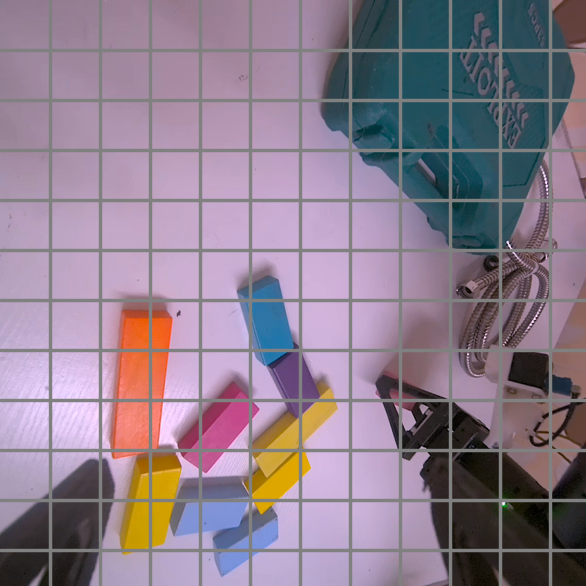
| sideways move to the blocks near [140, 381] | 0.082 meters left |
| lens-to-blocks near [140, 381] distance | 0.205 meters |
